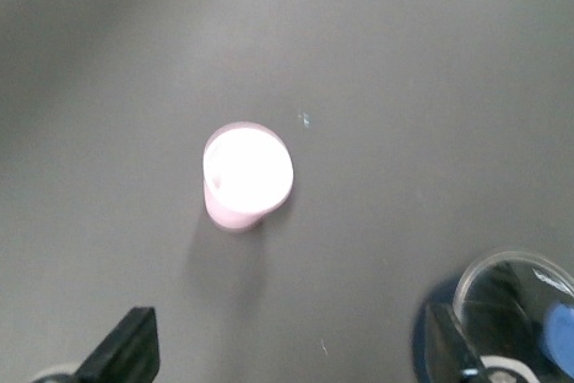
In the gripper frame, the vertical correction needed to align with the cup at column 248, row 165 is 1.4 in up.
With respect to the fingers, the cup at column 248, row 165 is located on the left.
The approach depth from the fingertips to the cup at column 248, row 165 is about 9.6 in.
